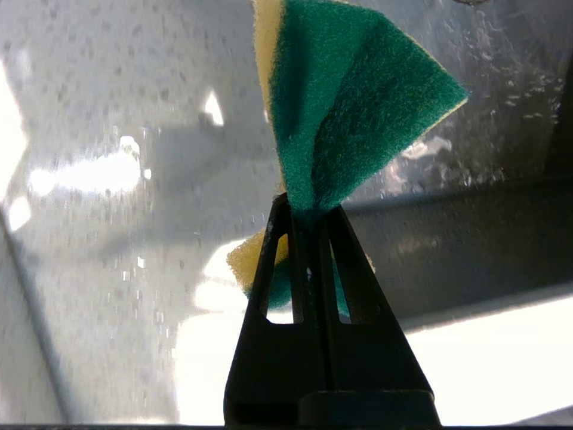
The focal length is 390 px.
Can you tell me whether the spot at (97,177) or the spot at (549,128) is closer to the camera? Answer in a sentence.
For the spot at (97,177) versus the spot at (549,128), closer to the camera is the spot at (97,177).
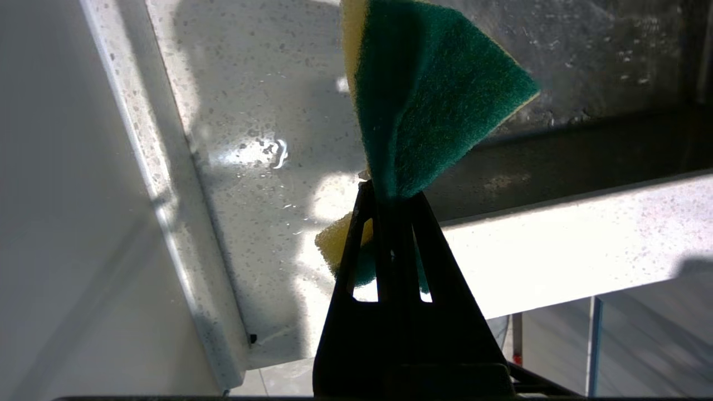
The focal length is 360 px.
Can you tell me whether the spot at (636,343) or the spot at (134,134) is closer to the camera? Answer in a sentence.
For the spot at (636,343) versus the spot at (134,134), closer to the camera is the spot at (134,134).
